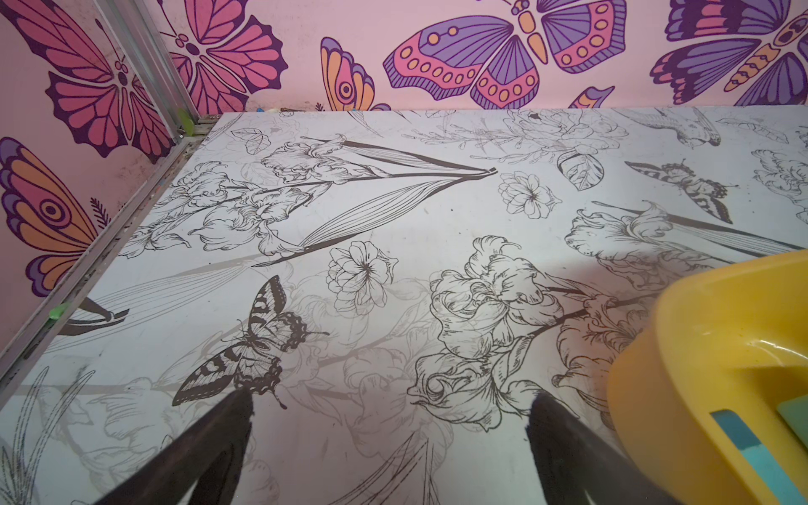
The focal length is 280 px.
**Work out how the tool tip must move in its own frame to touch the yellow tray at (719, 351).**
19.7 cm right; 4.1 cm down; 6.3 cm forward

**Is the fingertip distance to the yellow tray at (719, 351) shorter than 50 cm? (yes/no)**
yes

